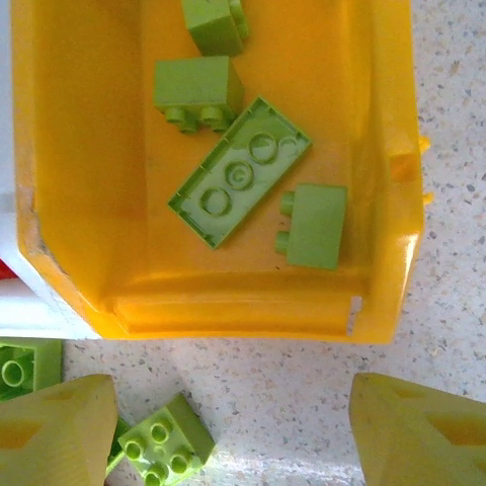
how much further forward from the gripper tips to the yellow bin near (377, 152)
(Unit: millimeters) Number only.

38

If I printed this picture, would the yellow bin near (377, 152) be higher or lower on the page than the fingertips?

higher

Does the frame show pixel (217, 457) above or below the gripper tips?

below

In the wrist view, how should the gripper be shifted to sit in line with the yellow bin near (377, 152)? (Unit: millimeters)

39 right; 48 up

